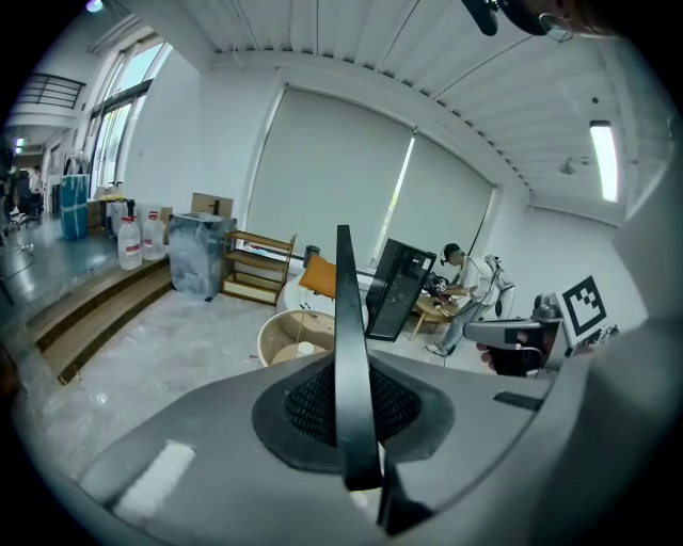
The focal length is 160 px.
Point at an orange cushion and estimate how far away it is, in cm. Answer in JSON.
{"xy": [318, 277], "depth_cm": 170.2}
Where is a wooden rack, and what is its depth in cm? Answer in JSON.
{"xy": [261, 289], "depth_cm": 159.0}
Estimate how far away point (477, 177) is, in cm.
189.8
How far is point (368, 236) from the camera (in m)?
2.06
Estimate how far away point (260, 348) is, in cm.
68.2
